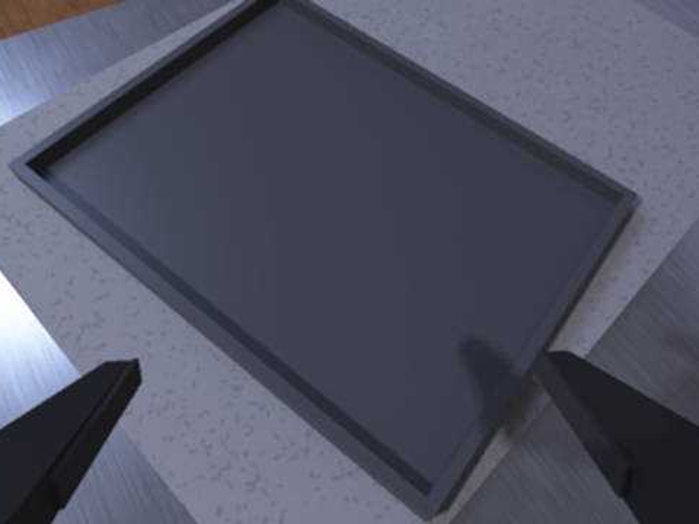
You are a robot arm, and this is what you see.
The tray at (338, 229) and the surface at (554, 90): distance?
The distance separating the tray at (338, 229) and the surface at (554, 90) is roughly 178 mm.
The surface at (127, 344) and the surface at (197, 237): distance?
The distance separating the surface at (127, 344) and the surface at (197, 237) is roughly 62 mm.
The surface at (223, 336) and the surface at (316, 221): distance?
The distance separating the surface at (223, 336) and the surface at (316, 221) is roughly 80 mm.
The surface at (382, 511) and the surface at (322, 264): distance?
The distance separating the surface at (382, 511) and the surface at (322, 264) is roughly 117 mm.
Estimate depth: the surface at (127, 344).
Relative to the camera, the surface at (127, 344) sits at a depth of 247 mm.
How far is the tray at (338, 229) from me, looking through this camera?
The tray at (338, 229) sits 283 mm from the camera.
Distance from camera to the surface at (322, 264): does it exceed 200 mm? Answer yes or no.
Yes
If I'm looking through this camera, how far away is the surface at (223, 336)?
The camera depth at the surface at (223, 336) is 240 mm.
